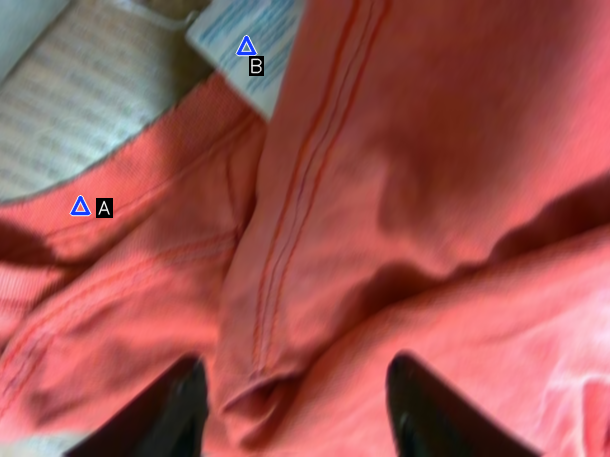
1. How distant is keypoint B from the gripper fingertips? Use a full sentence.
Measured at the fingertips, my distance to keypoint B is 3.2in.
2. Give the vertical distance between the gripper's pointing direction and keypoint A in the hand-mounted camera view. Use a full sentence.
In the tool frame, the up-or-down offset from the tool line to keypoint A is 1.1in up.
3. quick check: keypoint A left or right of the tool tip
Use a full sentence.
In this image, keypoint A sits on the gripper's left.
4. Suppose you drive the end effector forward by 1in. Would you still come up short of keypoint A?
Yes.
